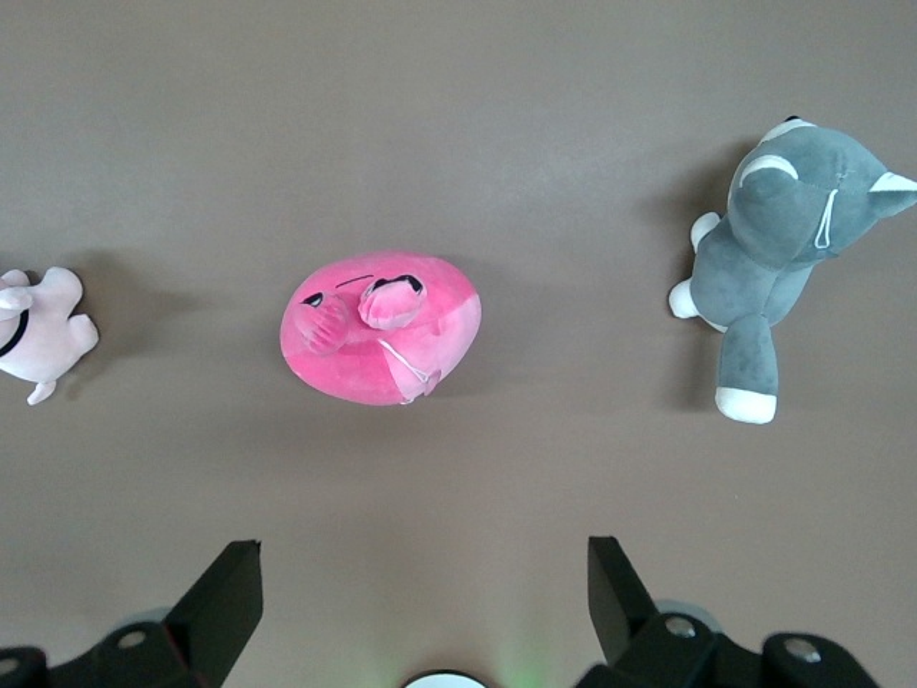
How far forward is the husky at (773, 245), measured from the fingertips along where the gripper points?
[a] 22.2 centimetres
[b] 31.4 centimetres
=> [b]
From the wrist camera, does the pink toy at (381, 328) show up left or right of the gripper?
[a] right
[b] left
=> [b]
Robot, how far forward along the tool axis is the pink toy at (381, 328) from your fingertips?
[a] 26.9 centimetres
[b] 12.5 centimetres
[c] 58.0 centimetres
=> [a]
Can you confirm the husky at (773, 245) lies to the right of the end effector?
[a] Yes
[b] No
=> [a]
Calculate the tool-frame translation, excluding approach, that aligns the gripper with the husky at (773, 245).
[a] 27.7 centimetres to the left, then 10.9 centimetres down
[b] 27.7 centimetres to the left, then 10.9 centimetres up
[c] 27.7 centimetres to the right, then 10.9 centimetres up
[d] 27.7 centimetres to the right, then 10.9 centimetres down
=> [c]
